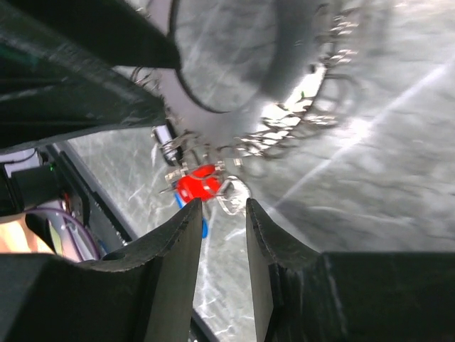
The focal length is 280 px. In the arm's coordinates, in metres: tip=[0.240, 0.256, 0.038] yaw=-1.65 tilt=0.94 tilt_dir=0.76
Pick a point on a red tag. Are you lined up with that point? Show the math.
Red tag: at (190, 188)
Spot straight below the gripper: (255, 191)
Error right in the image ≈ -0.057 m
Error up in the image ≈ -0.013 m
Image right, in the arm's axes = (cos(yaw), sin(yaw)) = (cos(-1.65), sin(-1.65)) = (-0.079, -0.997)
Image up, in the arm's axes = (-sin(yaw), cos(yaw)) = (0.997, -0.079)
Move = error right · image right + error up · image up = -0.057 · (-0.079, -0.997) + (-0.013) · (0.997, -0.079) = (-0.008, 0.058) m
Target = tip + move = (0.240, 0.256) + (-0.008, 0.058) = (0.232, 0.314) m
Length of the move = √((-0.008)² + 0.058²) = 0.059 m
Lined up (within 0.02 m)? 0.059 ≥ 0.02, so no
